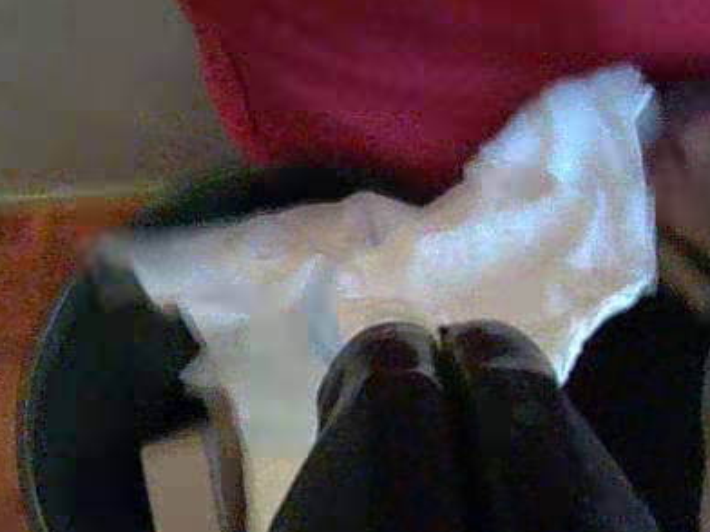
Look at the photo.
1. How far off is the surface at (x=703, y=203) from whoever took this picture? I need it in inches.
~13.6 inches
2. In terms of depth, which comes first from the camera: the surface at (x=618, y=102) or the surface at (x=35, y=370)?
The surface at (x=618, y=102)
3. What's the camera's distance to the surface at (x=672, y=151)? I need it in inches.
~13.4 inches
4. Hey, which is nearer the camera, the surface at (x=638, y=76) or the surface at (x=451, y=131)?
The surface at (x=638, y=76)
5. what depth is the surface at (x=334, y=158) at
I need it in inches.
~15.9 inches
